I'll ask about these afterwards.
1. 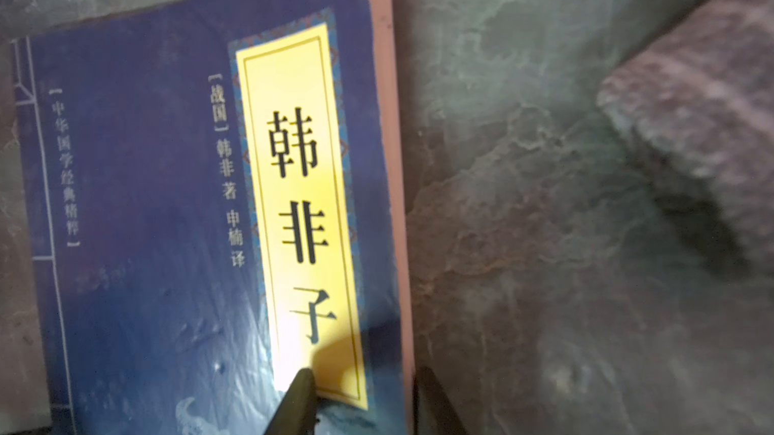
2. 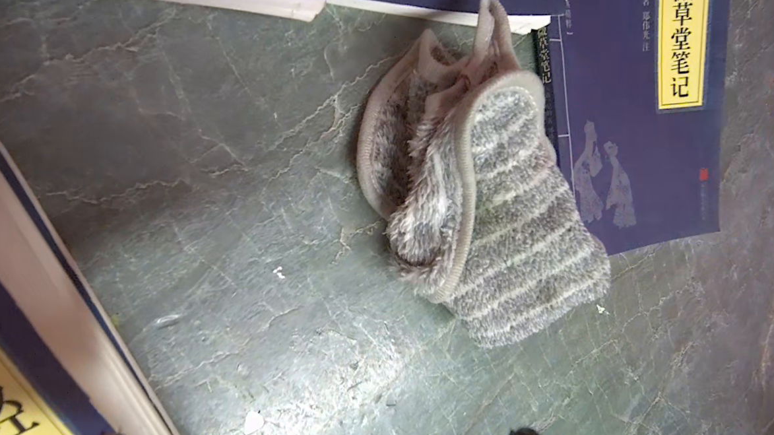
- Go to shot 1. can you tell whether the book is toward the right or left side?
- Left.
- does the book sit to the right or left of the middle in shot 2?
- Right.
